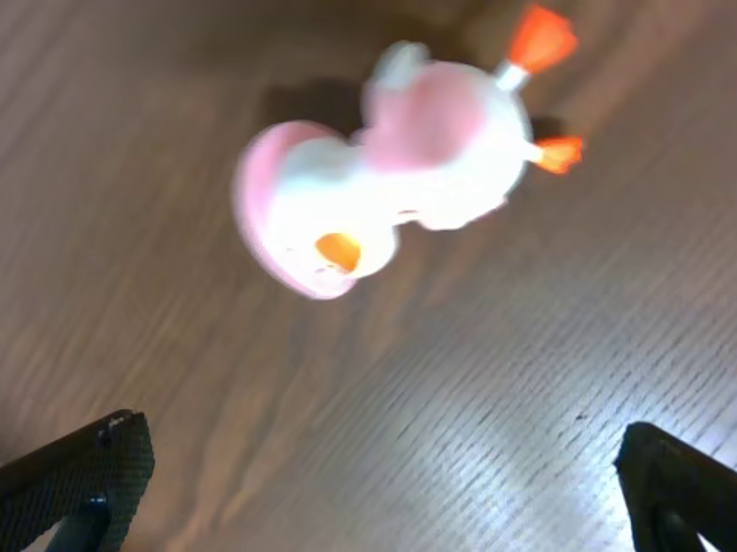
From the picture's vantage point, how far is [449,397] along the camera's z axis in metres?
0.22

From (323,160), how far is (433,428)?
131mm

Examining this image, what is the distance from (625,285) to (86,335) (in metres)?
0.25

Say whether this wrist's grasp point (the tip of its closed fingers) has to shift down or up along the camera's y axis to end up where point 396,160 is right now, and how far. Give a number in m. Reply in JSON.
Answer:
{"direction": "up", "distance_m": 0.072}

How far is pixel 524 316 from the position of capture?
209 millimetres

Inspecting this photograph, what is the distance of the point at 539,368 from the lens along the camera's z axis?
0.21 metres

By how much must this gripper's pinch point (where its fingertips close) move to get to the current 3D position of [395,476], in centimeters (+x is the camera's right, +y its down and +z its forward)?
(1.1, 6.0, 14.0)

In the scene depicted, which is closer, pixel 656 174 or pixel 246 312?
pixel 656 174

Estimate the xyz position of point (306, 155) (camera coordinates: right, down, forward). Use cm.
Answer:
(-2.1, -4.2, 17.3)

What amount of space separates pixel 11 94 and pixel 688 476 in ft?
0.95

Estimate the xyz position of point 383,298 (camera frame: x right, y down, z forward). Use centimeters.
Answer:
(0.6, 1.0, 21.9)

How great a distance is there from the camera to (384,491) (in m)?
0.24

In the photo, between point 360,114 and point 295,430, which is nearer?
point 360,114

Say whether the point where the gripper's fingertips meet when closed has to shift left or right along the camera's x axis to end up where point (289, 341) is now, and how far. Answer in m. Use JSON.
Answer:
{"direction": "left", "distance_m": 0.039}

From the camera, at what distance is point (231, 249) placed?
0.23 meters

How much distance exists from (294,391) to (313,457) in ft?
0.11

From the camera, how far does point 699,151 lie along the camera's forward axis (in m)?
0.18

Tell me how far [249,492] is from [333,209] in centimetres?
16.5

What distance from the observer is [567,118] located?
190mm

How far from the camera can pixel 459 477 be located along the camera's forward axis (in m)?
0.23

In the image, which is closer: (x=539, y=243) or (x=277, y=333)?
(x=539, y=243)

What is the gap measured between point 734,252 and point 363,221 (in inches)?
5.73

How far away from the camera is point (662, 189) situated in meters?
0.19

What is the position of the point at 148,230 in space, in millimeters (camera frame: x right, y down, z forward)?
(-102, -21, 233)

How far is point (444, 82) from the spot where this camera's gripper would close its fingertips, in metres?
0.11
